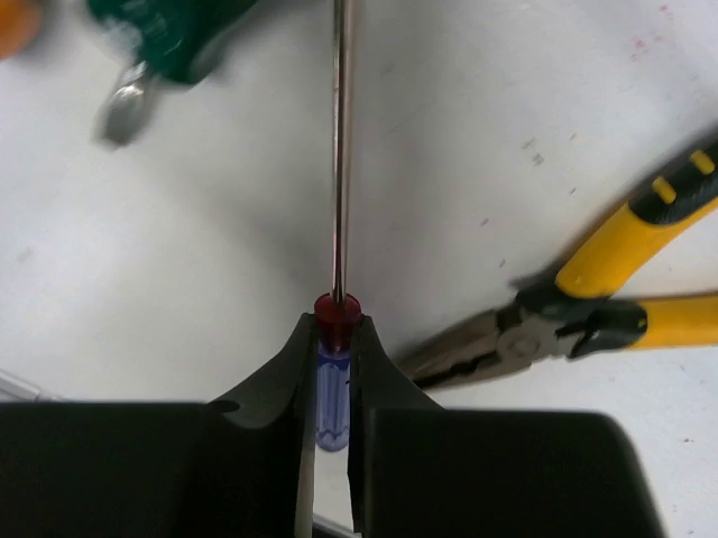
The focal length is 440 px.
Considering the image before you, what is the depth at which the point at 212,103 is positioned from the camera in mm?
114

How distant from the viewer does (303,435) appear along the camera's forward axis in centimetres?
8.9

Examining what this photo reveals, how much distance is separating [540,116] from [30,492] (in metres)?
0.115

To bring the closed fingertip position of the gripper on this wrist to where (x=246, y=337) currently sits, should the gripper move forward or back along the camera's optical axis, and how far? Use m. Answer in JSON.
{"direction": "forward", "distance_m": 0.027}

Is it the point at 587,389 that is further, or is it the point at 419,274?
the point at 587,389

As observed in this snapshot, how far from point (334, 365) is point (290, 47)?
9.0 centimetres

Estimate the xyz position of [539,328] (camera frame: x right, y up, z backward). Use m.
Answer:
(0.057, -0.017, -0.138)

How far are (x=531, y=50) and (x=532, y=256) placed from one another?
0.059 m

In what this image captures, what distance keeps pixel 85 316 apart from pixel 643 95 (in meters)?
0.204

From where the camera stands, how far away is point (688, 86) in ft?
0.322

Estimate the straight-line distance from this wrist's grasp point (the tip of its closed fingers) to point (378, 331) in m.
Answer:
0.020

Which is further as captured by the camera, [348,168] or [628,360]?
[628,360]

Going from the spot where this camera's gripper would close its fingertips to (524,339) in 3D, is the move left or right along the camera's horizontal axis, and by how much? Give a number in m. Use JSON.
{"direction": "right", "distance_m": 0.060}

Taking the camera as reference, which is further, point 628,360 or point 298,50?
point 628,360

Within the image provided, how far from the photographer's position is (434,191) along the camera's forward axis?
123 mm

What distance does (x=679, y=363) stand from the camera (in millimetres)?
156

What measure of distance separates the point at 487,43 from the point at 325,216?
0.063 m

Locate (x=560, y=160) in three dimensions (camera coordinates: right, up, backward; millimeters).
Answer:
(52, 30, -113)

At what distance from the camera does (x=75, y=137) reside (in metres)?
0.126

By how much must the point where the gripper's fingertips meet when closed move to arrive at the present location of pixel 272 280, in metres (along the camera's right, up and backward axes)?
(-0.024, 0.015, -0.004)

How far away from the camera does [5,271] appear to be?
0.550 feet

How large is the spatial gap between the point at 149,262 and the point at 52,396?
0.434ft

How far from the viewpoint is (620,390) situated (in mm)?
169

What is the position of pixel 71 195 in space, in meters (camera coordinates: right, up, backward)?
(-0.093, 0.026, -0.140)

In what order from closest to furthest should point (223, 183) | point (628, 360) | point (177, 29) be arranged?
point (177, 29)
point (223, 183)
point (628, 360)

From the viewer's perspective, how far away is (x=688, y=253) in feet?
0.414

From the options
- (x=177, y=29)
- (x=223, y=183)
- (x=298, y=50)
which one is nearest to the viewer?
(x=177, y=29)
